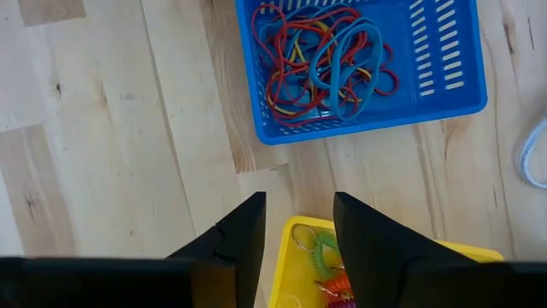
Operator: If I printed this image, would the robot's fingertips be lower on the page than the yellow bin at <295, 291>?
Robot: No.
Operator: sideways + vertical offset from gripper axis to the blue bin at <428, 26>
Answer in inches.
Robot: It's 4.2 inches right and 2.9 inches up.
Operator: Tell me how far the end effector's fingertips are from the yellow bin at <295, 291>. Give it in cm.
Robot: I'd put it at 15.7 centimeters.
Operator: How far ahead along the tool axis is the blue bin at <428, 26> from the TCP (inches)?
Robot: 5.4 inches or so.
